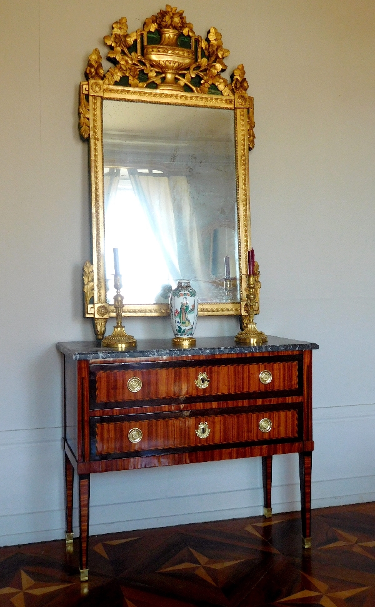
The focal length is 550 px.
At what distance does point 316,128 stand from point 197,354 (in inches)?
62.4

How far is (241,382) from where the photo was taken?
2.37 metres

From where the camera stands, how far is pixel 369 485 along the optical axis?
10.3 ft

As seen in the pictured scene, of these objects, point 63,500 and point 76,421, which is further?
point 63,500

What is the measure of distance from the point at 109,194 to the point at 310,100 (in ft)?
4.24

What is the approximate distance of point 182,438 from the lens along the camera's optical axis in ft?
7.52

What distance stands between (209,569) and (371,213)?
2110 millimetres

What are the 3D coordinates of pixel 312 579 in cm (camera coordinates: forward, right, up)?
(221, 50, -111)

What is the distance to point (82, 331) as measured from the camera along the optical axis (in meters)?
2.71

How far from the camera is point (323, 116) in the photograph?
10.1ft

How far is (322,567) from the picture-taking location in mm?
2307

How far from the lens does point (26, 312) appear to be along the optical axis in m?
2.63

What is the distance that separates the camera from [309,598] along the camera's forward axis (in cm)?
206

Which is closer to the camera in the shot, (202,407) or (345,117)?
(202,407)

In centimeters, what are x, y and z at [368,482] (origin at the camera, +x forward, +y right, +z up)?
(313, 104, -103)

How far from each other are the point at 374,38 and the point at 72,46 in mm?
1731

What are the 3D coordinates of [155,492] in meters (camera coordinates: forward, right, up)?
(2.77, -0.16, -0.96)

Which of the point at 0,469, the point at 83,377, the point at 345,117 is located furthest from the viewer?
the point at 345,117

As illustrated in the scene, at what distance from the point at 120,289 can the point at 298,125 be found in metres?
1.41

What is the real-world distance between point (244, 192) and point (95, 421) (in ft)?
4.66

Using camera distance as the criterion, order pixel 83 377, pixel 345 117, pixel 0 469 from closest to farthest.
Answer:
pixel 83 377, pixel 0 469, pixel 345 117

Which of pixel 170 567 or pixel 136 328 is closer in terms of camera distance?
pixel 170 567

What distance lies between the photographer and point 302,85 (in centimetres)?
305
